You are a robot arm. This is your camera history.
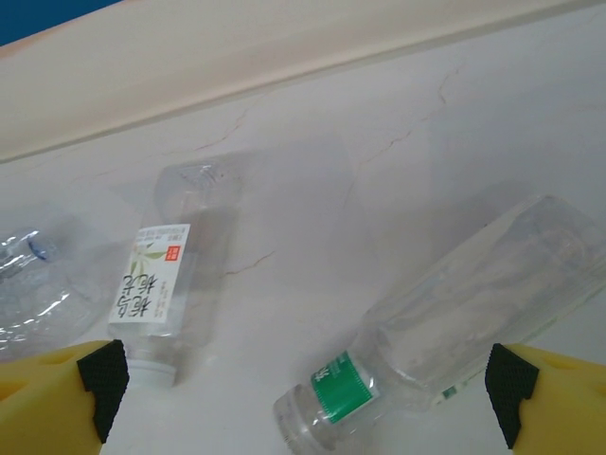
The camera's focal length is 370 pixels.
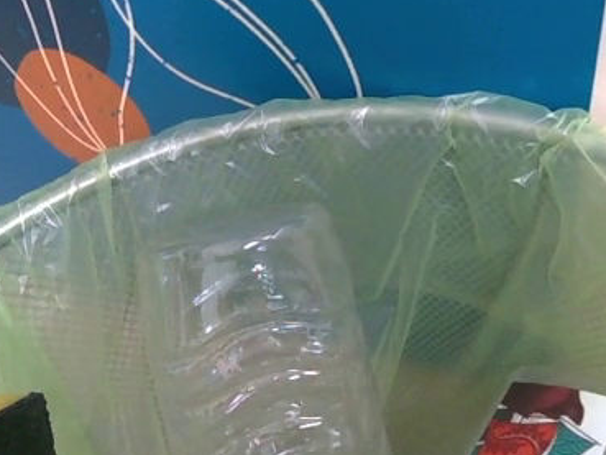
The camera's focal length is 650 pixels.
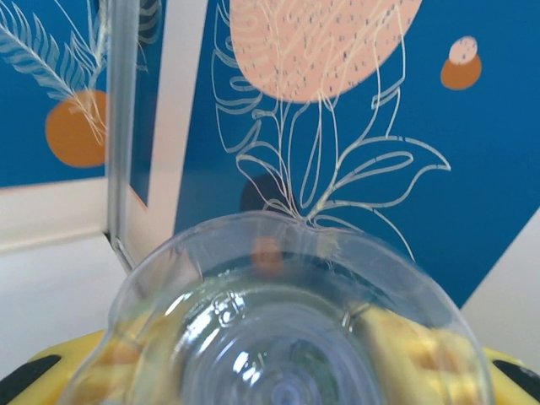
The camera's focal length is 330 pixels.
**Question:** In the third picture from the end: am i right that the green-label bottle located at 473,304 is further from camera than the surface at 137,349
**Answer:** nope

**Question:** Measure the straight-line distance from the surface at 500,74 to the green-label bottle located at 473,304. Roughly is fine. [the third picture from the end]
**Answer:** Straight line: 10 inches.

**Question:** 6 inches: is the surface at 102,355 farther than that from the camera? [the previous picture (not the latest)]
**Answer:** yep

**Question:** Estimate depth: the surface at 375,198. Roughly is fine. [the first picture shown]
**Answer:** 12 inches, roughly.

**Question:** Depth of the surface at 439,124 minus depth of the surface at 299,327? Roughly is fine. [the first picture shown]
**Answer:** It's 2 inches farther away.

